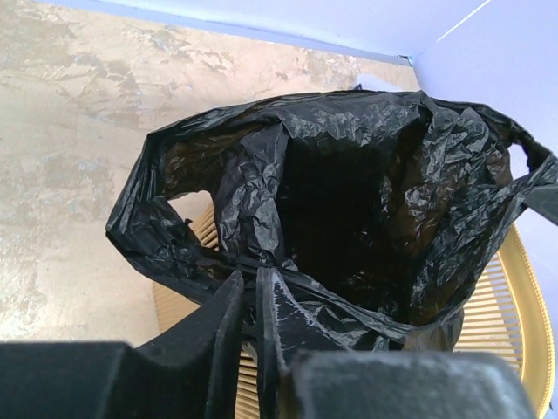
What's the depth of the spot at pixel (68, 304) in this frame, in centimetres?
Approximately 38.9 cm.

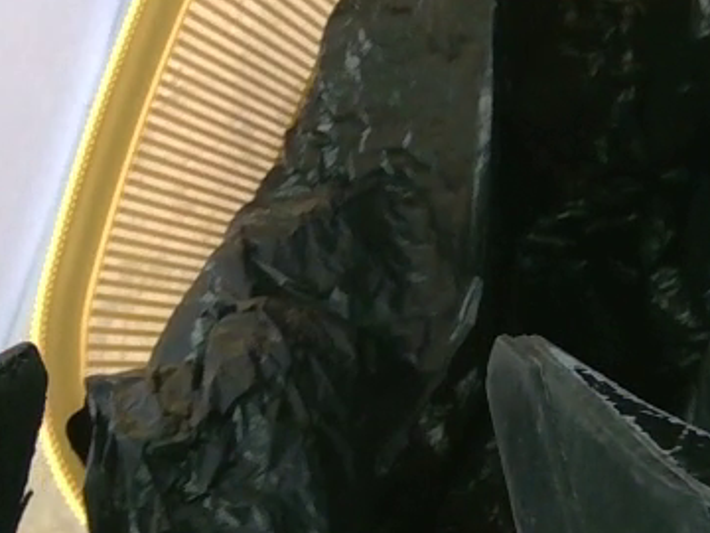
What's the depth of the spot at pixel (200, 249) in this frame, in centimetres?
Approximately 34.5 cm.

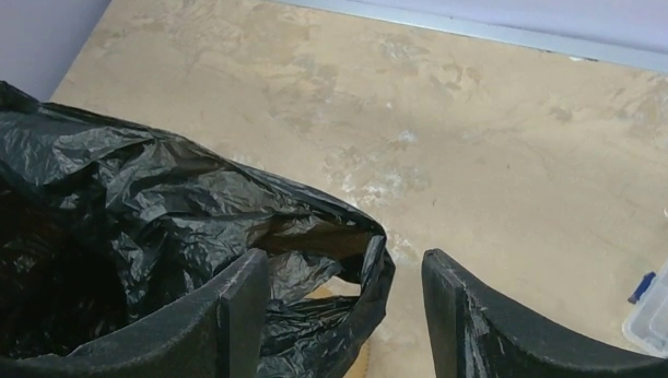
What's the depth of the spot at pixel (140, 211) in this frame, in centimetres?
Approximately 19.6 cm.

